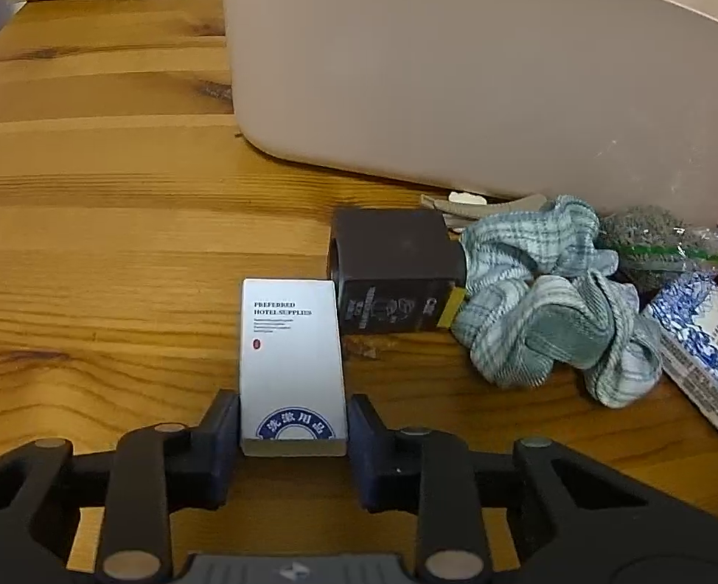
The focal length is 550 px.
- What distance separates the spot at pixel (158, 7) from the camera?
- Around 356 mm.
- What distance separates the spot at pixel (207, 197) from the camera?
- Around 231 mm.
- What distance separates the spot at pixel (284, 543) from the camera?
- Around 148 mm.
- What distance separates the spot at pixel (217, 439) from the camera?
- Around 109 mm.
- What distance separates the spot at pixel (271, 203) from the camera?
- Around 234 mm.
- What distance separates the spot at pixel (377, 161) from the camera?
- Around 233 mm.
